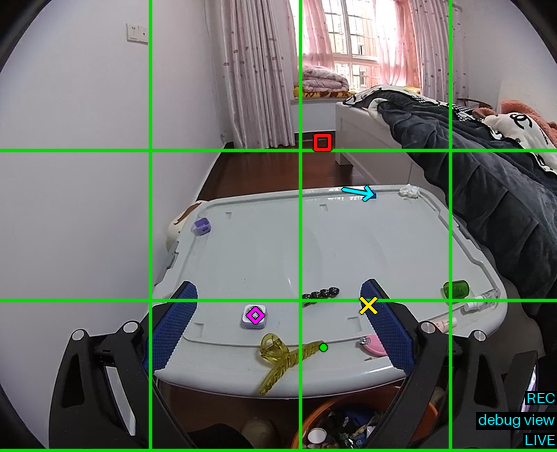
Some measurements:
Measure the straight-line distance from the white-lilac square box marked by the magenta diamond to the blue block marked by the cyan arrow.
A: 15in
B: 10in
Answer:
A
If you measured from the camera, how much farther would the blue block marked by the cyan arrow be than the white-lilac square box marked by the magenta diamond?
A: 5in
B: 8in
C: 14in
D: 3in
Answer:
B
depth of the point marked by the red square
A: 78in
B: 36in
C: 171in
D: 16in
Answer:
A
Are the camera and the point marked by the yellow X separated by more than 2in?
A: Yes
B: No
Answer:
A
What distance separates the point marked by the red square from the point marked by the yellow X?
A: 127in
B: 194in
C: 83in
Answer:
C
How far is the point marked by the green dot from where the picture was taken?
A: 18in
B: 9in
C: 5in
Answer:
B
